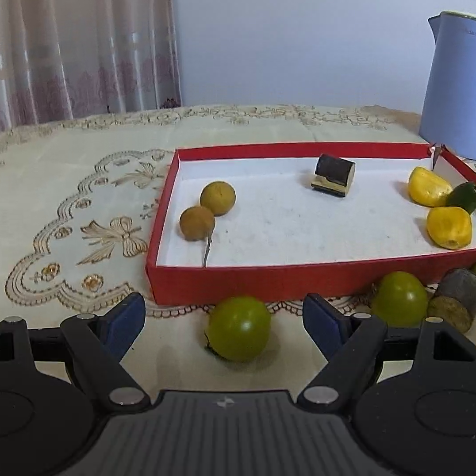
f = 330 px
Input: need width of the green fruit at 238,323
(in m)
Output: roughly 0.032 m
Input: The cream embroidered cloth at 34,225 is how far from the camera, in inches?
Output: roughly 11.5 in
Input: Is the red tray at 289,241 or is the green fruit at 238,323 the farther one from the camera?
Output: the red tray
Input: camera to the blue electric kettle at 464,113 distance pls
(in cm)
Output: roughly 39.2 cm
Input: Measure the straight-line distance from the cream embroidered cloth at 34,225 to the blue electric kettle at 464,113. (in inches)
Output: roughly 23.3 in
